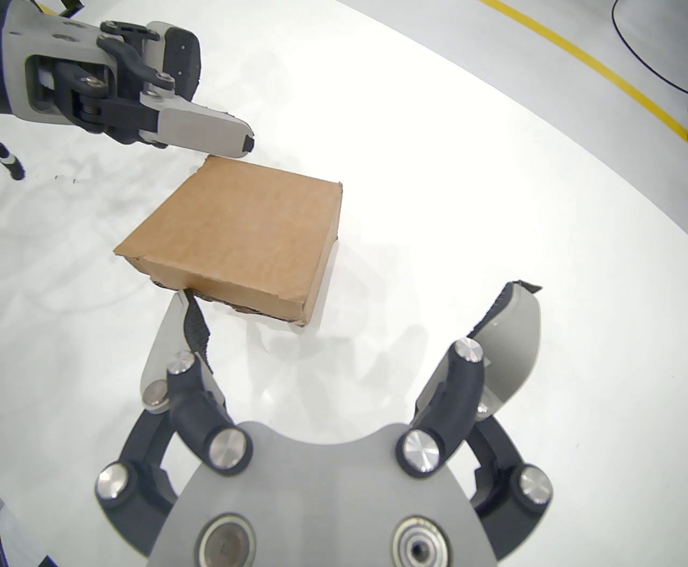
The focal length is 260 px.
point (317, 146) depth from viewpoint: 240 millimetres.
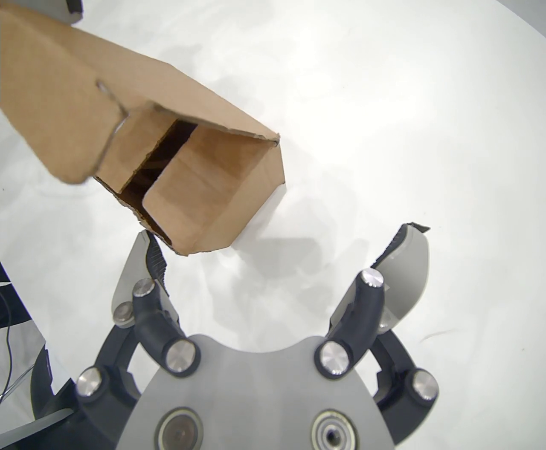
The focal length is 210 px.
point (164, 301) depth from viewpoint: 82 millimetres.
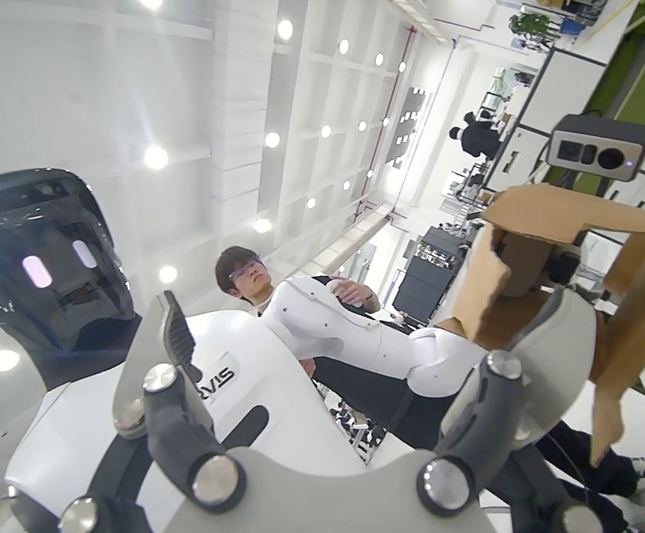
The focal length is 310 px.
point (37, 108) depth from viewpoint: 3166 millimetres.
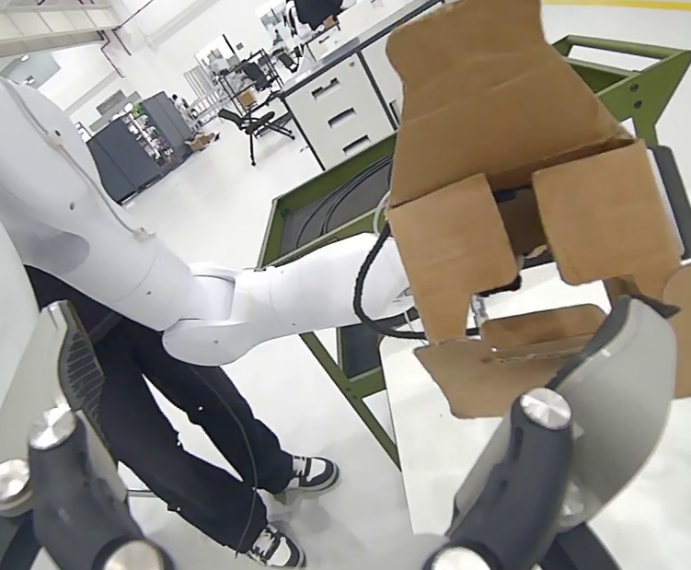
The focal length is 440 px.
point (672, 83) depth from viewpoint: 639 millimetres.
